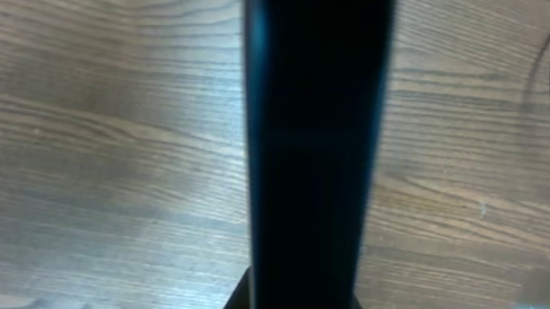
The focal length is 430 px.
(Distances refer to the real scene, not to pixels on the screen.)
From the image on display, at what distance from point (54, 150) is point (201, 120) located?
0.119 m

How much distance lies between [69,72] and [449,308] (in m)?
0.429

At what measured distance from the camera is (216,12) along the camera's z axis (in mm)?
350

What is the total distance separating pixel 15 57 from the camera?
32.3cm

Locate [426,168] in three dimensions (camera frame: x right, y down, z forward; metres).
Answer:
(0.149, 0.014, 0.418)

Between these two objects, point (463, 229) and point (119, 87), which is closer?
point (119, 87)

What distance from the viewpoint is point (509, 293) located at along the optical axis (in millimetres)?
467

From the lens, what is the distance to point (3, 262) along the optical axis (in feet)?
1.141

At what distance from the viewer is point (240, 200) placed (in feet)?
1.255

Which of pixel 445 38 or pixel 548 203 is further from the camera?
pixel 548 203

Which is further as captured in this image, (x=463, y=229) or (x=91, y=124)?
(x=463, y=229)

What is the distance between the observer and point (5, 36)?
31.9cm

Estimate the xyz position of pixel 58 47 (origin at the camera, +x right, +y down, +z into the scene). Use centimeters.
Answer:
(-16.9, -8.3, 32.9)

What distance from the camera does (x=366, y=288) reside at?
426mm

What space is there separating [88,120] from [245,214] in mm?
154

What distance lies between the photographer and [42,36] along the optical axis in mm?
325

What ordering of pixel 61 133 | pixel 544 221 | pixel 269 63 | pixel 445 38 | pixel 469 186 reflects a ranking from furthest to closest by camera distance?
1. pixel 544 221
2. pixel 469 186
3. pixel 445 38
4. pixel 61 133
5. pixel 269 63

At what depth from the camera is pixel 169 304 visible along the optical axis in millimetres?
385

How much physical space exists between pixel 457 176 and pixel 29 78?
1.293ft

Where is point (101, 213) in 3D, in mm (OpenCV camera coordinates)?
(-144, 49, 358)

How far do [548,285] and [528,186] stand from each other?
0.272 m

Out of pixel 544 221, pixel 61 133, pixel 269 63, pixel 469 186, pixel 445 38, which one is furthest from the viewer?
pixel 544 221

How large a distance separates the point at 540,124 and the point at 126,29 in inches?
16.22
